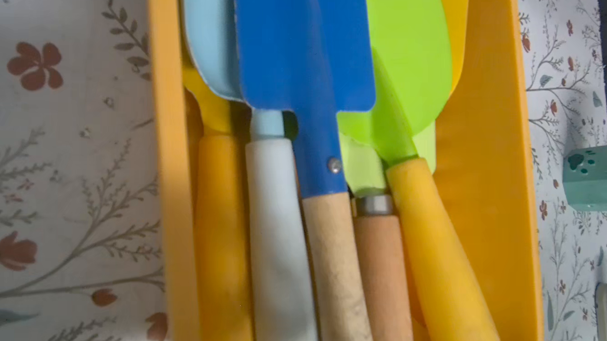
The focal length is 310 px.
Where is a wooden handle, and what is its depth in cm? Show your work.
Position in the image: (345, 330)
Edge pixels: (321, 332), (369, 326)
Span in pixels = √((369 - 321)² + (332 - 326)²) = 48 px
Actual span ≈ 1.7 cm
Depth = focal length · actual span / span in pixels = 310 · 1.7 / 48 = 11.0 cm
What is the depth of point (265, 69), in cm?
11.0
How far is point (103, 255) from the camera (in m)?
0.113
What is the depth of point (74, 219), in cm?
11.0
